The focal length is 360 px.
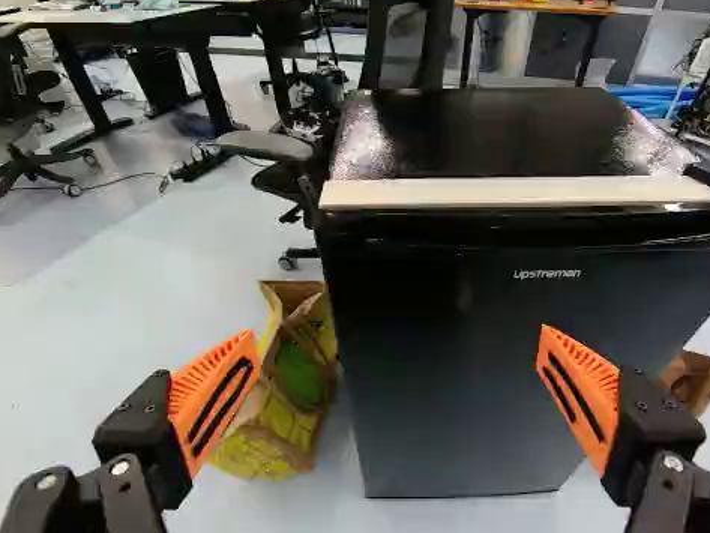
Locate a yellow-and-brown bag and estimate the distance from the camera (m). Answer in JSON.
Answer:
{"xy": [296, 388], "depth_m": 0.918}

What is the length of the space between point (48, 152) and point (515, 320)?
10.123ft

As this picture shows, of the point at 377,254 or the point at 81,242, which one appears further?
the point at 81,242

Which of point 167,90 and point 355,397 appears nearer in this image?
point 355,397

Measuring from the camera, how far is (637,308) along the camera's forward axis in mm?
370

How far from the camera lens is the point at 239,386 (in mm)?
171

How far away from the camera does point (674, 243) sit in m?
0.308

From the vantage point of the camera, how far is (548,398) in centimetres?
50.9

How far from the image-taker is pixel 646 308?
14.55 inches

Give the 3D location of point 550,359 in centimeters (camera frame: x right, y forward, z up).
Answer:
(9.2, 15.9, -4.4)

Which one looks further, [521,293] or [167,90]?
[167,90]

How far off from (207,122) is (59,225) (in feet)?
4.153

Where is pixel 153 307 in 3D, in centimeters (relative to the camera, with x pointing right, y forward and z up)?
(-71.0, 136.8, -14.5)

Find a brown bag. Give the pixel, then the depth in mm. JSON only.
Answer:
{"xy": [698, 377], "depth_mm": 698}

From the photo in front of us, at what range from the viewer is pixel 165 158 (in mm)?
2314

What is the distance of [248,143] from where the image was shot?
34.45 inches

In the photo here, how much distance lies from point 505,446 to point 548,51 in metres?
3.076

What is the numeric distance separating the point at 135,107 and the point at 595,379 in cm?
377.0

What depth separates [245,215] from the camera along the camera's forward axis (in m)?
1.772

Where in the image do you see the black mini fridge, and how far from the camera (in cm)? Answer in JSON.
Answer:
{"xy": [488, 335], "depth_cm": 41.5}
